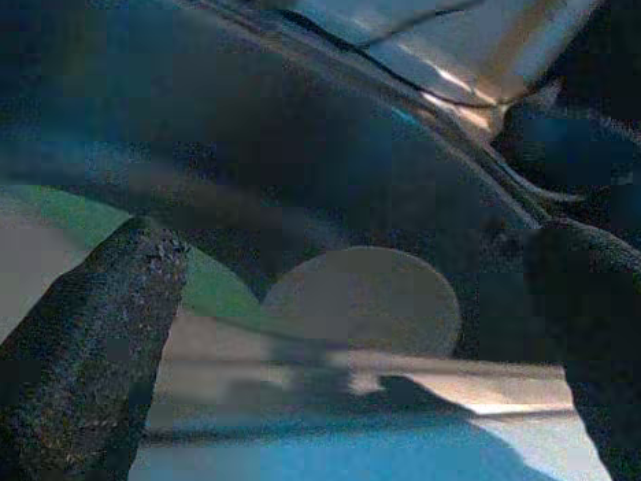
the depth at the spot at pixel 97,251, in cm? Looks like 8.3cm.
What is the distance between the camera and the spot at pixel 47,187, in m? Roughly 0.416m from the viewpoint.
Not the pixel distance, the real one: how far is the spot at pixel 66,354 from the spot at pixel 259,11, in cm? Roughly 50.9cm.
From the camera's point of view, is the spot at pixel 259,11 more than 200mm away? Yep
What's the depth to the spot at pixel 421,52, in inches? Close to 26.5in.
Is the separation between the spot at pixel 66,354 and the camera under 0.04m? Nope
